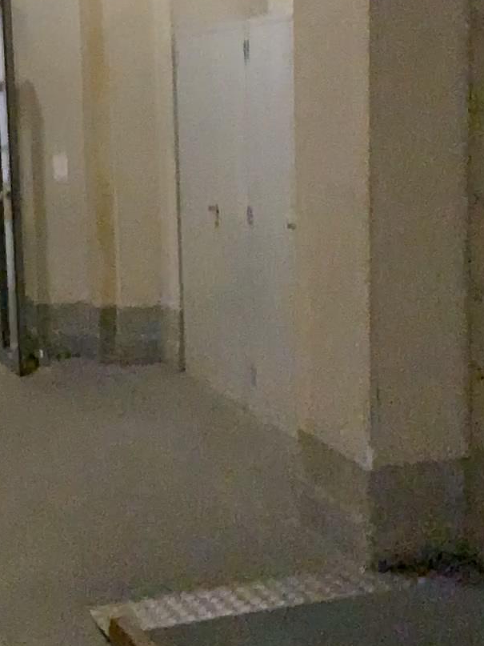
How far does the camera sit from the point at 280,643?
351 centimetres

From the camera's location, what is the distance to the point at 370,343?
4.26 meters

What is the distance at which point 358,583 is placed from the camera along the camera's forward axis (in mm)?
4133

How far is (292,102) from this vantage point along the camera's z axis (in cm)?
416

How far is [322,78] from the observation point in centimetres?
410

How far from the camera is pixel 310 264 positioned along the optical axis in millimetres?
4295

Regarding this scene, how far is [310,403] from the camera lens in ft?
14.8

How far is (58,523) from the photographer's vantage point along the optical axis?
4.61m

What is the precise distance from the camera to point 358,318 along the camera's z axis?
4.25 metres
